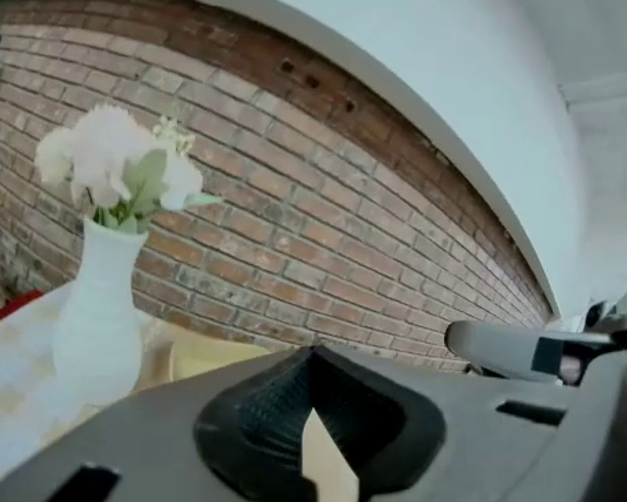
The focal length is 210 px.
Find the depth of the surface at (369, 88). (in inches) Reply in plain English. It's about 20.0 in away.
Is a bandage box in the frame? Nope
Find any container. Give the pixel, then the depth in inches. (204, 355), 12.6 in
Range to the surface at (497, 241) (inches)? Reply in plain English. It's about 32.6 in away.
